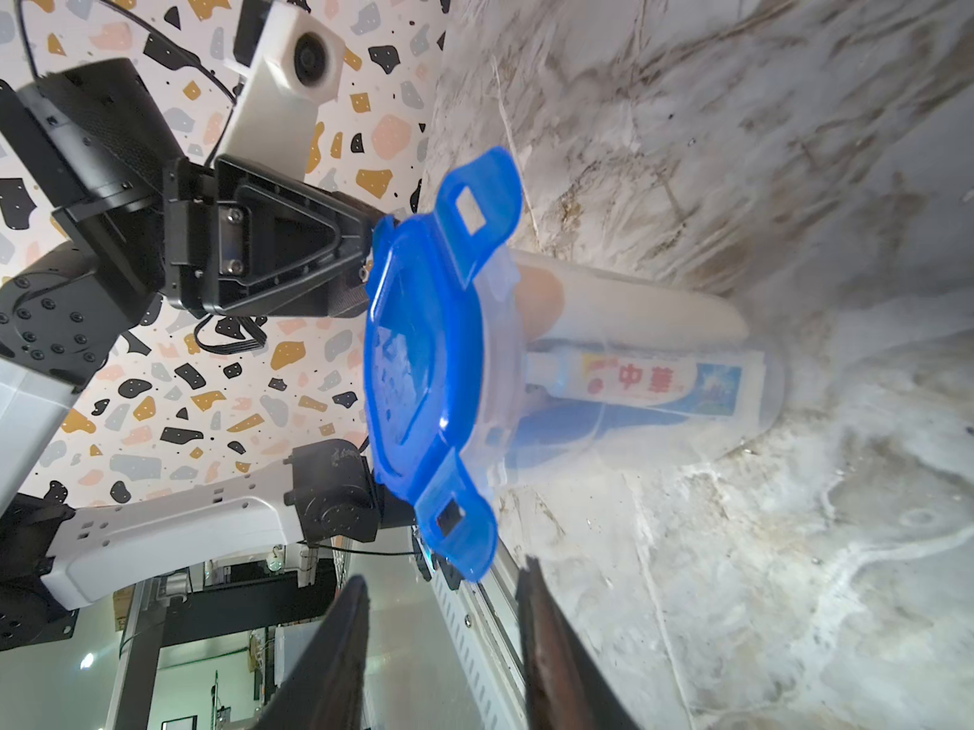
Is the gripper lined up with the lid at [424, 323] to within 0.02 metres?
no
What distance along the pointing axis separates the jaws from the lid (meters)? Number only.
0.038
